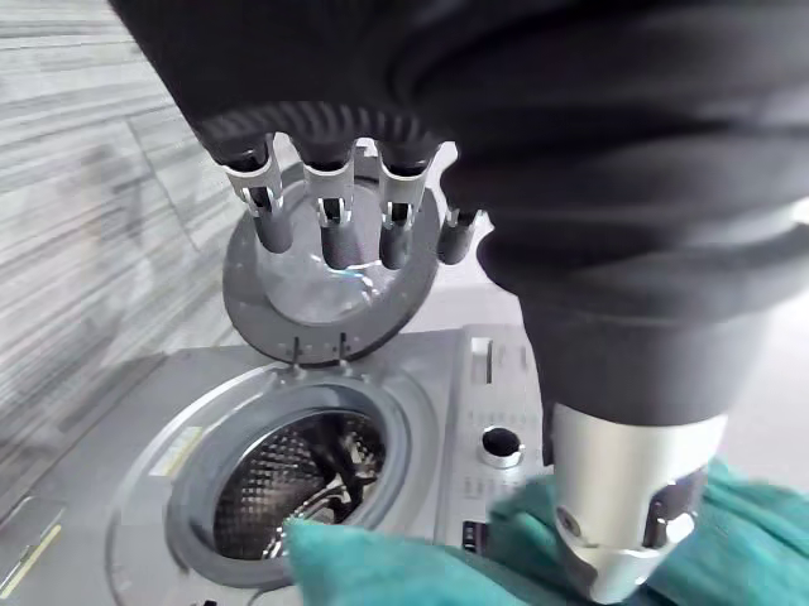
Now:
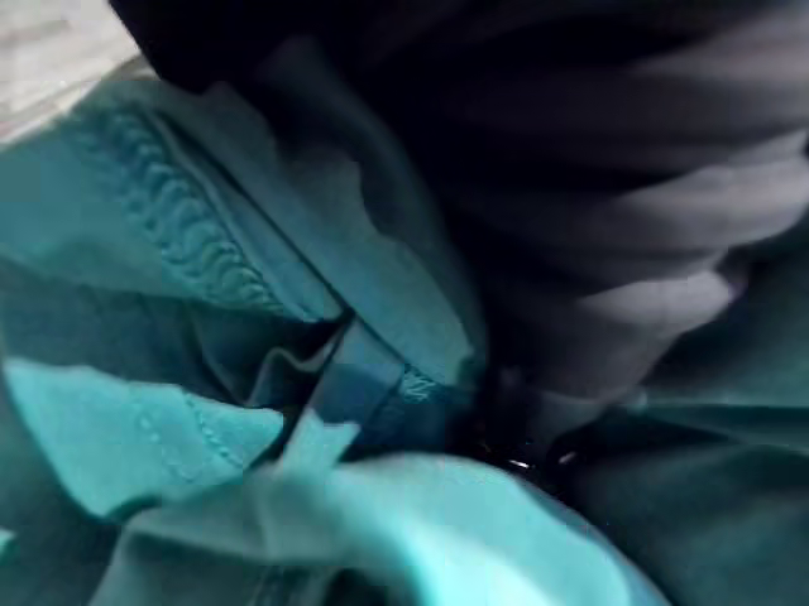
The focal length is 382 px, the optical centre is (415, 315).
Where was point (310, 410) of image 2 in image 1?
out of view
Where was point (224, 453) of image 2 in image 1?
out of view
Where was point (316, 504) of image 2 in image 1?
out of view
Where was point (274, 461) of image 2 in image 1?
out of view
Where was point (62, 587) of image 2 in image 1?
out of view
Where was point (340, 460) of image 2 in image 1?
out of view
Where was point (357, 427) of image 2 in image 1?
out of view
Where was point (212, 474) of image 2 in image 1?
out of view
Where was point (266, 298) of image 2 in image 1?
out of view
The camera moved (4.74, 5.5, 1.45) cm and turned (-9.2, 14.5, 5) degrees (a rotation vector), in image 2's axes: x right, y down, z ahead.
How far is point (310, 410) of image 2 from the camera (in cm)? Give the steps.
In image 1: out of view, so can't triangulate
Depth: about 7.3 cm
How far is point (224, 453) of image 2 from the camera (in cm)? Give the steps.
In image 1: out of view, so can't triangulate
Depth: about 6.7 cm
